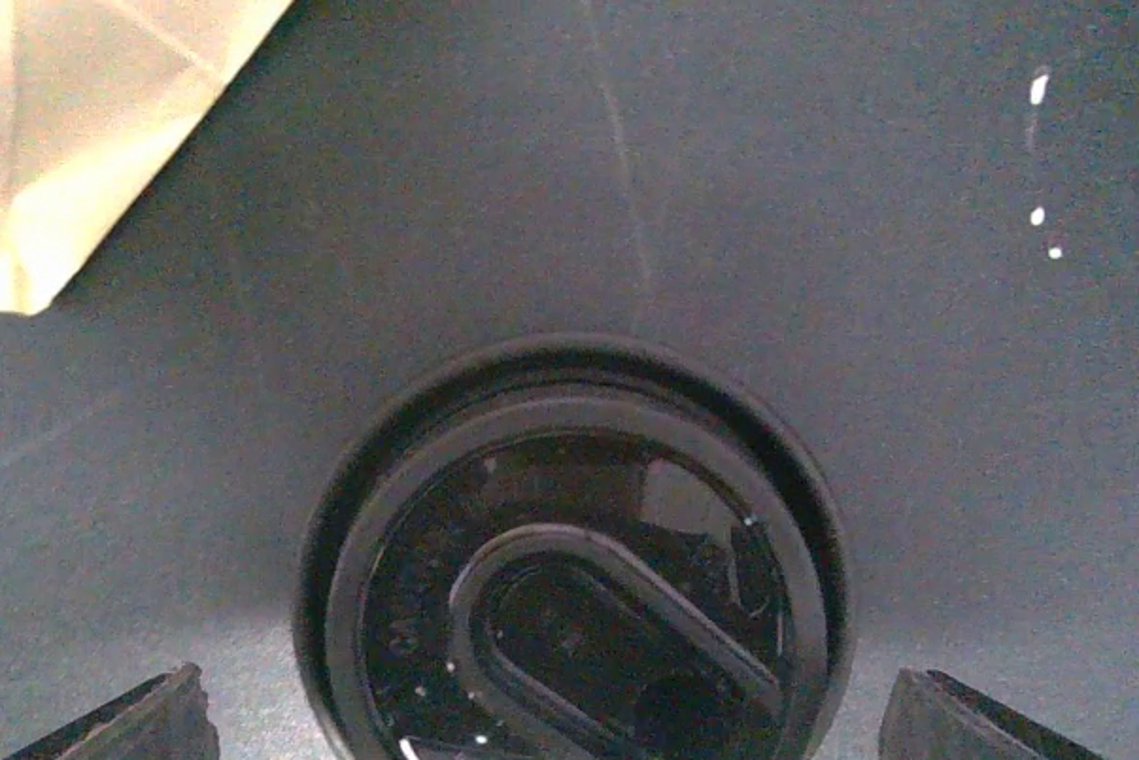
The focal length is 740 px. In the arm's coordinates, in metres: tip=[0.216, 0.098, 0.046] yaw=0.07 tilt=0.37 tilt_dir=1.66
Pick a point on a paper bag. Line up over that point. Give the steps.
Paper bag: at (63, 99)
Going straight down, the gripper lands at: (548, 677)
Offset right in the picture ≈ -0.064 m
Offset up in the picture ≈ 0.082 m
Picture right, in the arm's axes = (cos(yaw), sin(yaw)) = (cos(0.07), sin(0.07)) = (0.998, 0.070)
Picture up, in the arm's axes = (-sin(yaw), cos(yaw)) = (-0.070, 0.998)
Move = offset right * picture right + offset up * picture up = -0.064 * (0.998, 0.070) + 0.082 * (-0.070, 0.998) = (-0.070, 0.077) m
Target = tip + move = (0.216, 0.098) + (-0.070, 0.077) = (0.146, 0.175) m
Length of the move = sqrt((-0.070)^2 + 0.077^2) = 0.104 m
Lined up before the move (within 0.02 m)? 0.104 >= 0.02, so no
